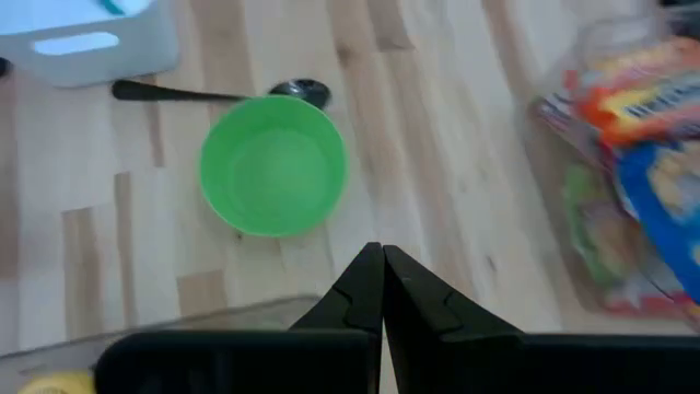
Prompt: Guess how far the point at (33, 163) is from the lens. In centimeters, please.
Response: Maybe 31 cm.

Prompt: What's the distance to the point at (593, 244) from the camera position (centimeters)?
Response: 31 cm, roughly.

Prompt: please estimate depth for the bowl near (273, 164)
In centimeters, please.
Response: Roughly 33 cm.

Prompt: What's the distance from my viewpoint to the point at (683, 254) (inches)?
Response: That's 9 in.

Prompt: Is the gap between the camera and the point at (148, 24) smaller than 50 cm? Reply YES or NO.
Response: YES.

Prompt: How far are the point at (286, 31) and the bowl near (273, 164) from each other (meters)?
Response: About 0.15 m, straight-line.

